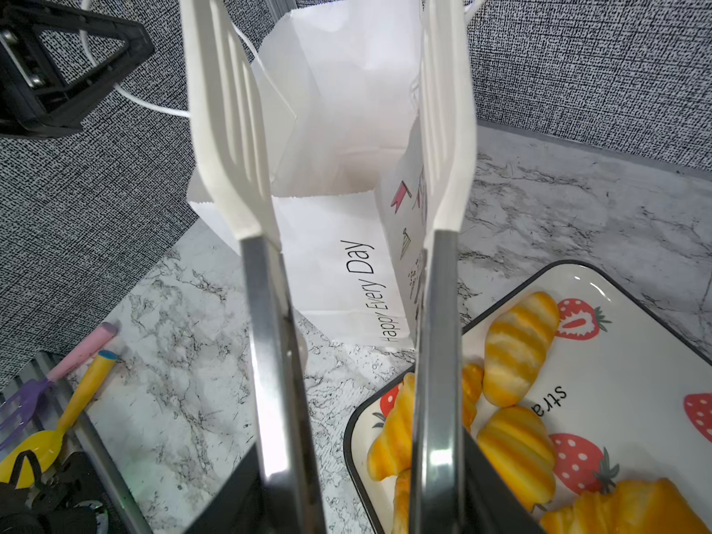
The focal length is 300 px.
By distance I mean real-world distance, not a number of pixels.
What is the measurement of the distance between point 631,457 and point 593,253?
209 mm

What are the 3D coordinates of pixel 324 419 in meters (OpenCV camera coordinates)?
(-0.038, 0.171, 0.366)

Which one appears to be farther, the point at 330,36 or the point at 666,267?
the point at 666,267

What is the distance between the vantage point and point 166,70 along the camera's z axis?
0.520m

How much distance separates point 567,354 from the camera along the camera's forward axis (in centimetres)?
32.4

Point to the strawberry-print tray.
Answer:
(646, 370)

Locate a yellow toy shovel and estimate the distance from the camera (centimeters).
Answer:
(83, 397), 44.9 centimeters

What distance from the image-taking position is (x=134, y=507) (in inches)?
15.04

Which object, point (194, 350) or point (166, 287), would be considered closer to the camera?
point (194, 350)

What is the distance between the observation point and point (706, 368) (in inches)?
10.95

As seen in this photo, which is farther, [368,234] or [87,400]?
[87,400]

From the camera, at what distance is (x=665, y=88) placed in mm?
364

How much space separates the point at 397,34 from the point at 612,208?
1.169 ft

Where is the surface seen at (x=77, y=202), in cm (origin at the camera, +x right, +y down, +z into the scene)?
(-45.2, -9.9, 50.0)

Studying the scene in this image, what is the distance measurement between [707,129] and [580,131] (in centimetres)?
13.9

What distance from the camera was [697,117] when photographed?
0.365 m

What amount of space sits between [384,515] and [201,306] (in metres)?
0.376

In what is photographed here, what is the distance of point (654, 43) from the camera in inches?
13.49

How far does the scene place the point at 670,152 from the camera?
0.405 m
